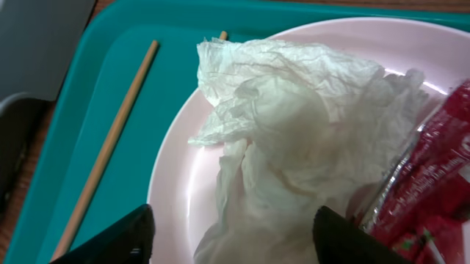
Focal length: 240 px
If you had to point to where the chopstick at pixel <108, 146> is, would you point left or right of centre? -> Left
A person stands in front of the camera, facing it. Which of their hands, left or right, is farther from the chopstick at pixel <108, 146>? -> Left
